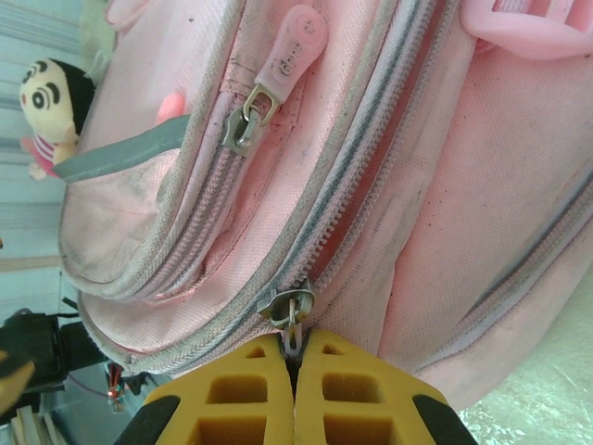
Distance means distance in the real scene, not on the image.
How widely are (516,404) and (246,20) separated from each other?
0.635 feet

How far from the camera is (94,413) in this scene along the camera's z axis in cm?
62.6

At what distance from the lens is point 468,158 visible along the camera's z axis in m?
0.10

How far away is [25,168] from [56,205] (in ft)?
0.28

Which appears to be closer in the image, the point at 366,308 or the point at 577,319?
the point at 366,308

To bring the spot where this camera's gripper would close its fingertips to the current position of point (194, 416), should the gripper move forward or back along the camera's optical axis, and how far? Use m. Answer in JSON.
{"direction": "back", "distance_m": 0.036}

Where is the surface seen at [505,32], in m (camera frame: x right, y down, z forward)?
(0.050, -0.045, 0.086)

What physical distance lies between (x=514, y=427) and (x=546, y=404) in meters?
0.02

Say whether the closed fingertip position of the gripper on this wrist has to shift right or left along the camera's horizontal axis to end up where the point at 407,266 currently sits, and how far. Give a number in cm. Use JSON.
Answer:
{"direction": "right", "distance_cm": 3.1}

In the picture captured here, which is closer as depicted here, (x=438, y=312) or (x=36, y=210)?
(x=438, y=312)

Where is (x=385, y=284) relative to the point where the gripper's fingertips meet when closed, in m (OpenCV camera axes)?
(0.023, -0.017, 0.002)

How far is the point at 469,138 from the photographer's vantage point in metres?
0.10

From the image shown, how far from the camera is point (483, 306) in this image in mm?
113

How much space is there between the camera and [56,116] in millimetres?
489

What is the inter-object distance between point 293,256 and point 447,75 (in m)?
0.06

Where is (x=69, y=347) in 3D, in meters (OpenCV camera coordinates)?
(-0.288, 0.163, 0.465)

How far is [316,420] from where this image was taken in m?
0.06

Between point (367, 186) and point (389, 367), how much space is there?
3.9 cm

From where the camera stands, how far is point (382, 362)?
7.4cm

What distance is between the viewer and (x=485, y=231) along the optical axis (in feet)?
0.34

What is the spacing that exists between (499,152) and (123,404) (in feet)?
1.86

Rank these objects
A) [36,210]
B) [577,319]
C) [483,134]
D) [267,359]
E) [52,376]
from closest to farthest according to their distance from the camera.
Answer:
[267,359] → [483,134] → [577,319] → [52,376] → [36,210]

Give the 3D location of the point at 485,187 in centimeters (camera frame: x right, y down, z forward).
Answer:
(5.4, -0.9, 10.2)

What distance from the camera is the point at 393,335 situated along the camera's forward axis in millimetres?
104

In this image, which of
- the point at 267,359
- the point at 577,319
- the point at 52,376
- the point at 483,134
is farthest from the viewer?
the point at 52,376

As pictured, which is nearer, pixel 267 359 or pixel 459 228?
pixel 267 359

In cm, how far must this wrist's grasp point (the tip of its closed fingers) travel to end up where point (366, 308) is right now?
2.1
